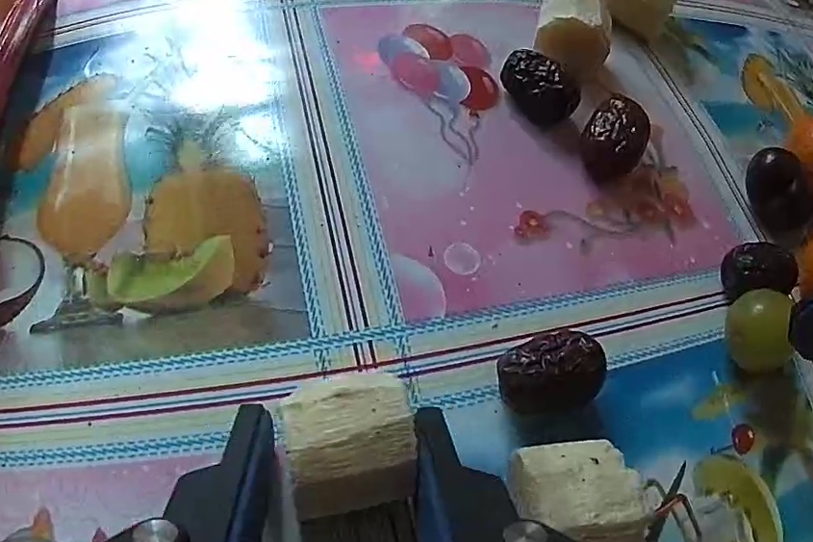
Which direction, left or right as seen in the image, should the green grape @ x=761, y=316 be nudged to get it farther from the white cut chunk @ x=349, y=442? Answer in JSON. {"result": "right"}
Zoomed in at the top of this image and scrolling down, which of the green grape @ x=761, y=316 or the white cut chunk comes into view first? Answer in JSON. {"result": "the green grape"}
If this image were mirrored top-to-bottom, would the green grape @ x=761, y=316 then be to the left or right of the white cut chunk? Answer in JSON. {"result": "right"}
